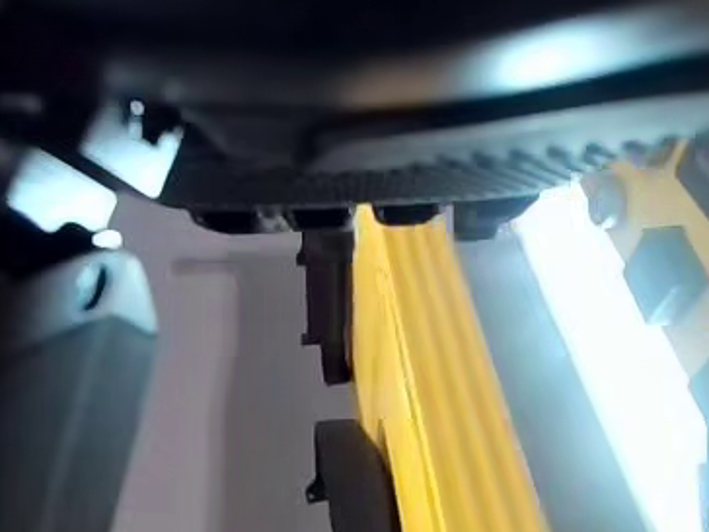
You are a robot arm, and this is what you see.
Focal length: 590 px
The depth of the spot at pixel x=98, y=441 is 6.6 centimetres.
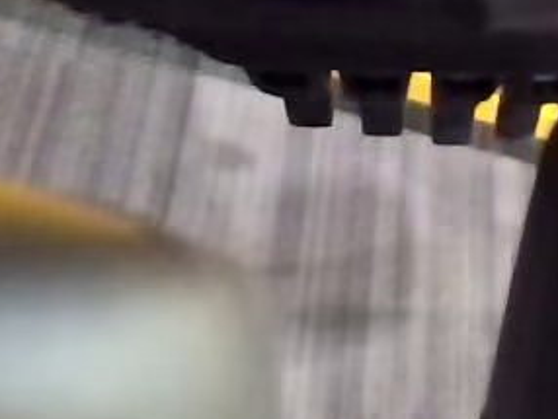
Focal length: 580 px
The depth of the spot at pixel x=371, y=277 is 68.3 centimetres.
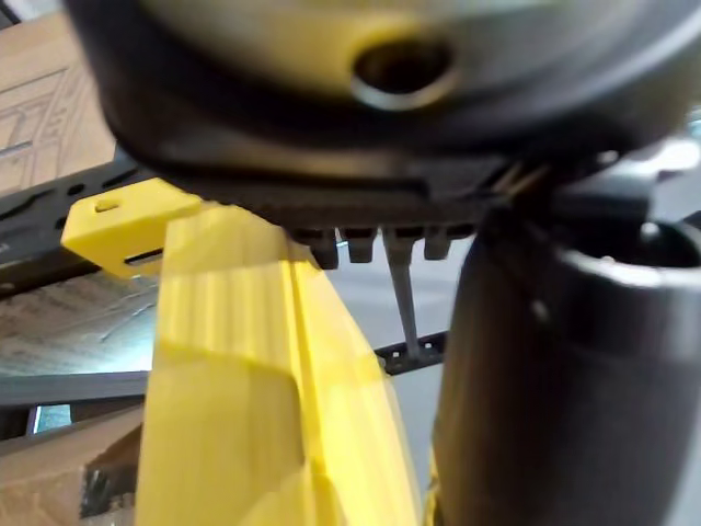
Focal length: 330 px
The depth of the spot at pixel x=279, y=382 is 9.1 centimetres.
